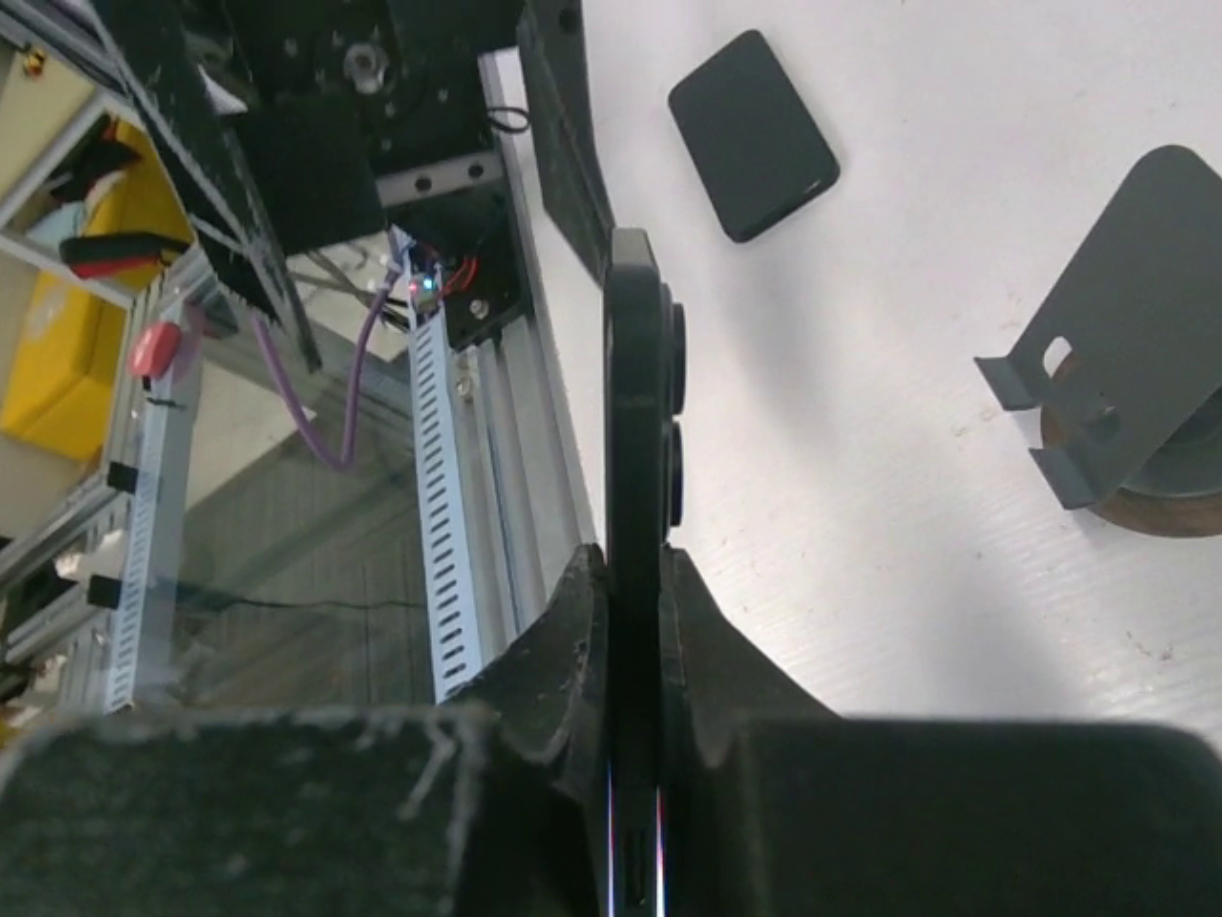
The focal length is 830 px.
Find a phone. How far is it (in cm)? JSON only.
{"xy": [755, 142], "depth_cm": 47.5}
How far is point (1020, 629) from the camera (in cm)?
31.1
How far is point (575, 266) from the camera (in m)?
0.54
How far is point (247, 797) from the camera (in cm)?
3.2
